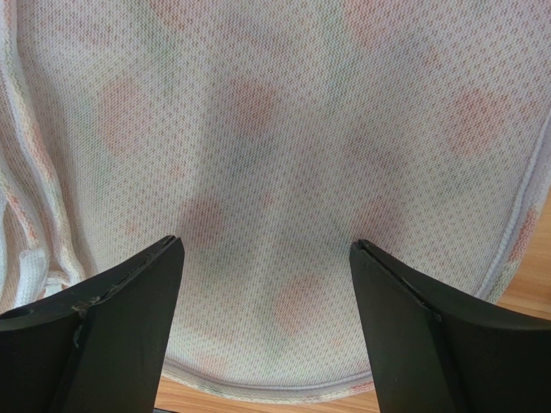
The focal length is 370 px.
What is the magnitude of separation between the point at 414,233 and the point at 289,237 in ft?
0.164

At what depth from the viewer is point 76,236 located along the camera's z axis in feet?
0.531

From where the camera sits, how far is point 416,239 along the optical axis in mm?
150

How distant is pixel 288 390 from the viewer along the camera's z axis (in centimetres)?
19.0

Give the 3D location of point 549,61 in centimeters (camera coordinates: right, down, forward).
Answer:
(8.9, -4.7, 12.1)

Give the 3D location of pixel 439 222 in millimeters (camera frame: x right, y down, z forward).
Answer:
(65, 6, 146)

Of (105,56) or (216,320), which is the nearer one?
(105,56)

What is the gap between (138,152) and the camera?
141 millimetres

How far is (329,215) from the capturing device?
149 millimetres

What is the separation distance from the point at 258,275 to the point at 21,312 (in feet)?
0.320

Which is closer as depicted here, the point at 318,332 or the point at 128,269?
the point at 128,269

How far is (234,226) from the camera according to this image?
154mm

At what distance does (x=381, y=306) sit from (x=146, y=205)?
0.327 ft

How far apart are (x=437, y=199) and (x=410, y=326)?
69 millimetres

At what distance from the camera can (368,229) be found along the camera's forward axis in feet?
0.491

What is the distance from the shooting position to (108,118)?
136 millimetres

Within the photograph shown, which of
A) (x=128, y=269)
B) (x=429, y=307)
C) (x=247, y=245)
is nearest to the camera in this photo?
(x=429, y=307)

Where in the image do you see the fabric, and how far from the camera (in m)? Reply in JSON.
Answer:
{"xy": [267, 245], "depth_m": 0.156}
